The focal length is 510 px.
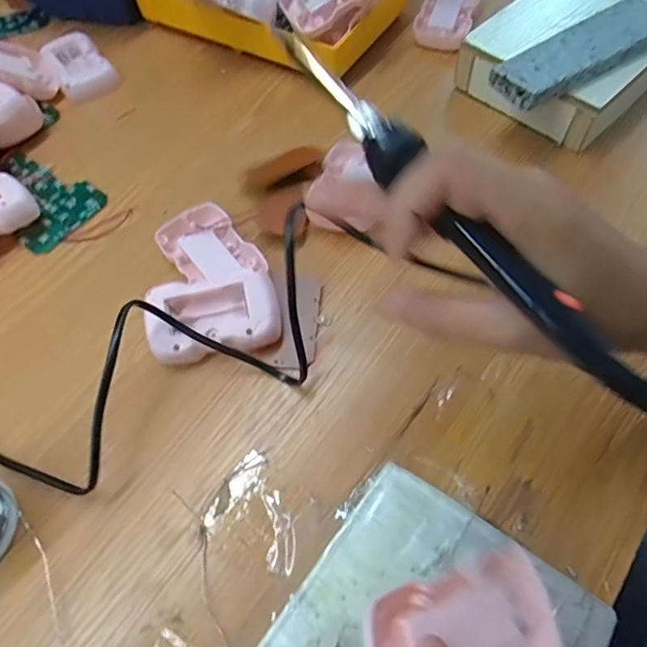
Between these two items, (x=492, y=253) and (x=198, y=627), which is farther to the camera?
(x=198, y=627)

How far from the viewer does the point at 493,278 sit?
186 millimetres

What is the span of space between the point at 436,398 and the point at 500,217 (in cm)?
16.6

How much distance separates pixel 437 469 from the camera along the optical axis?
29.4 cm

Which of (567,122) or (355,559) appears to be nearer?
(355,559)

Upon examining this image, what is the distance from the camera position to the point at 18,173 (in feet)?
1.474

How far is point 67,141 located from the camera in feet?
1.540

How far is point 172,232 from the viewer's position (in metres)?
0.390

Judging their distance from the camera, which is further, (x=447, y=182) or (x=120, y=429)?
(x=120, y=429)

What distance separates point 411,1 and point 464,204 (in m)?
0.465

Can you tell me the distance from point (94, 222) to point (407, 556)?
344 mm

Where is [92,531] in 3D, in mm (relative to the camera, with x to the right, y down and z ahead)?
(-133, 121, 292)

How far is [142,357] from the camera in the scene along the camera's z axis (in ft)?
1.145

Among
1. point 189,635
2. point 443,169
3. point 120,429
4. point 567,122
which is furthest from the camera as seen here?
point 567,122

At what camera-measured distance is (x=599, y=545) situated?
0.266m

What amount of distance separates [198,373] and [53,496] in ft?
0.366

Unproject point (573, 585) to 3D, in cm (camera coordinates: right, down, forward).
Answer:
(13.2, 13.8, 25.2)

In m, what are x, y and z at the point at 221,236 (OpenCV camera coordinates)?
(-0.075, -0.063, 0.384)

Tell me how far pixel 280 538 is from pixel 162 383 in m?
0.132

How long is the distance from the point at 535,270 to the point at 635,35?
13.61 inches

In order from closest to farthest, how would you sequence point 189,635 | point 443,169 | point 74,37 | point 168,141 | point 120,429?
point 443,169
point 189,635
point 120,429
point 168,141
point 74,37

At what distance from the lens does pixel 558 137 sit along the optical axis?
42.8cm

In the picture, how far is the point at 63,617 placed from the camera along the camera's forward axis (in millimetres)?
267
